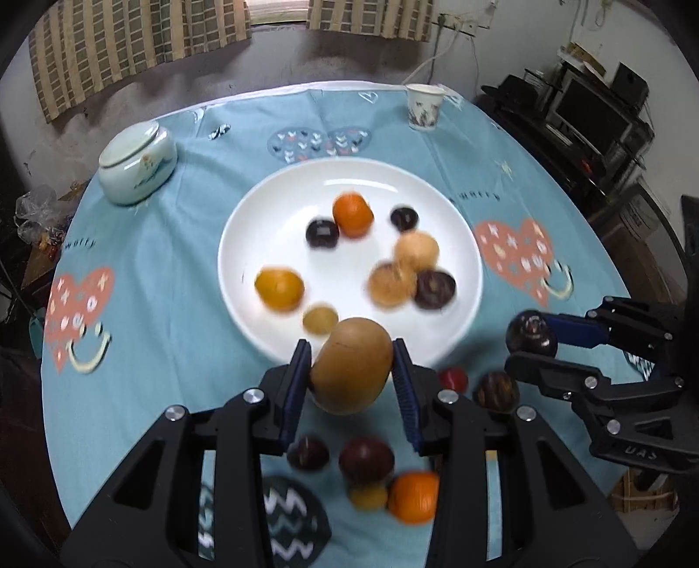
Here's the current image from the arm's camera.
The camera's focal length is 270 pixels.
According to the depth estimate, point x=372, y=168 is 306 mm from the camera.
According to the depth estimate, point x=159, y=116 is 706 mm from the camera.
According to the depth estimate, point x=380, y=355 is 104 mm from the camera.
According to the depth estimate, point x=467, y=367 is 222 mm from the camera.
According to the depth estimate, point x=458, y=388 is 192 mm from the camera.
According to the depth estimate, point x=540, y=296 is 273 mm from the camera.
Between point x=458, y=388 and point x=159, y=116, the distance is 1213 mm.
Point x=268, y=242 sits 264 mm from the camera.
